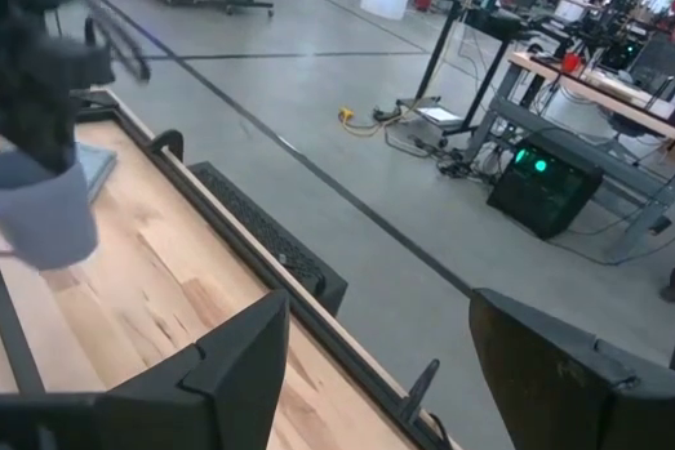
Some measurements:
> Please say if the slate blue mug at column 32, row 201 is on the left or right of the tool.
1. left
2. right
1
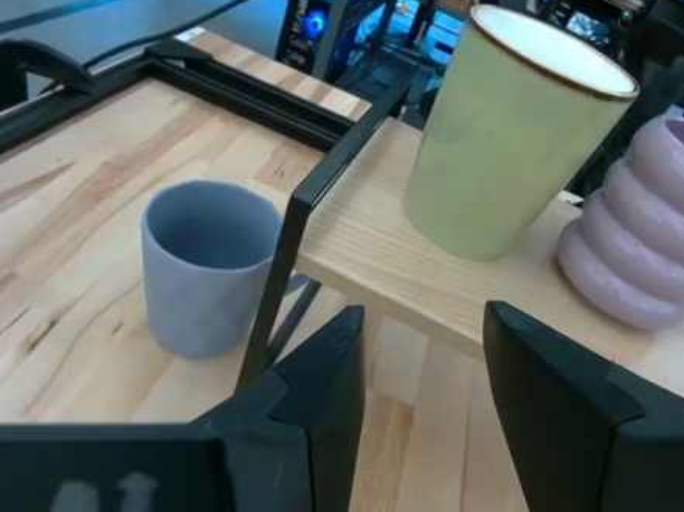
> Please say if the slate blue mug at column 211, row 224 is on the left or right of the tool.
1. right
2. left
2
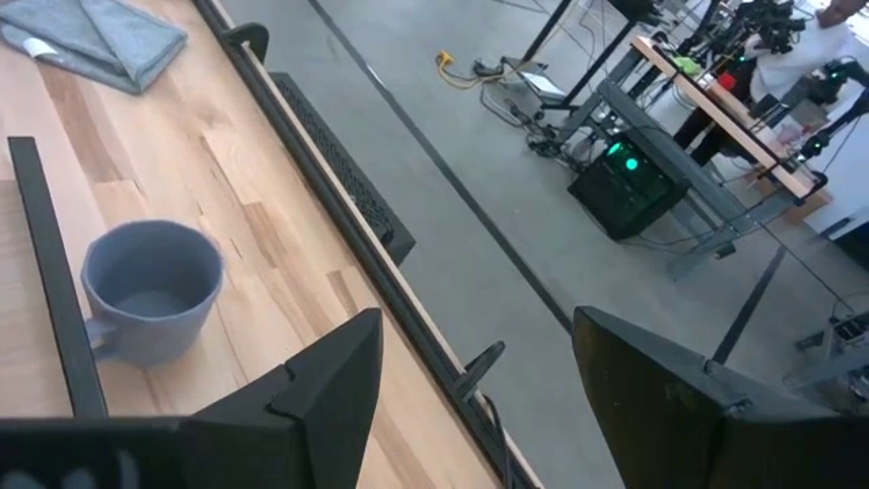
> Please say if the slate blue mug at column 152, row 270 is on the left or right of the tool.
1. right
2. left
2
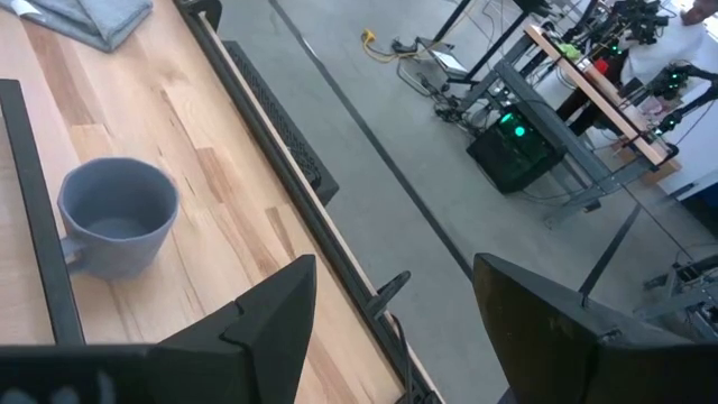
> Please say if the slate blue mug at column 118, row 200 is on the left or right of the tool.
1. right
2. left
2
